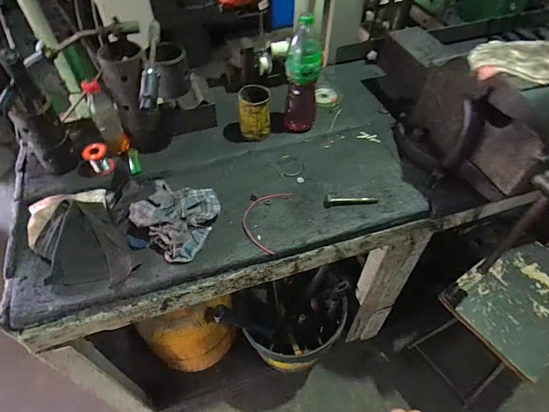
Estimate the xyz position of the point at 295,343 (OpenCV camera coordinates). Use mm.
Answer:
(68, 446, 1156)

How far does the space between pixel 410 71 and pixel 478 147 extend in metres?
0.27

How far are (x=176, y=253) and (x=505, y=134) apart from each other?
0.67 m

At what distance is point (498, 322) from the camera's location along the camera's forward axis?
95.6cm

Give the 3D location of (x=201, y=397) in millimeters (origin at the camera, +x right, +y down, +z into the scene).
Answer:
(-262, 681, 1259)

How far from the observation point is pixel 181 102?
2.812 ft

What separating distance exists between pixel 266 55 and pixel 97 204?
581mm

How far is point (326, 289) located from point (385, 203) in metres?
0.47

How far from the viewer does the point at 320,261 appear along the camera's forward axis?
77.8 centimetres

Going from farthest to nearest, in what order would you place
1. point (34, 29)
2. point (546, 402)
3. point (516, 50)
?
1. point (546, 402)
2. point (34, 29)
3. point (516, 50)

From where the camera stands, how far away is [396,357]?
138.9 centimetres

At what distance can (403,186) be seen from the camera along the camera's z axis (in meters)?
0.81

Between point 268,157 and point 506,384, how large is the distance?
1.20m

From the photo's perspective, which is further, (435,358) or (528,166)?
(435,358)

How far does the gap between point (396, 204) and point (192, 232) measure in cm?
44.5

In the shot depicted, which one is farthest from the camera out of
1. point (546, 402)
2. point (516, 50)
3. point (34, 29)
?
point (546, 402)

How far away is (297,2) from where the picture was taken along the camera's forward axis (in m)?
1.36

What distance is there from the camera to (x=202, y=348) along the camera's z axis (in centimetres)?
105.2

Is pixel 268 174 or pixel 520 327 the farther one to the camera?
pixel 520 327

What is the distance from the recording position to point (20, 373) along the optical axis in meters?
1.29

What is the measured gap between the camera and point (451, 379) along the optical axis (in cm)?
132.3

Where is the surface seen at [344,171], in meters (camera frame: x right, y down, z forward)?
(0.166, -0.082, 0.850)
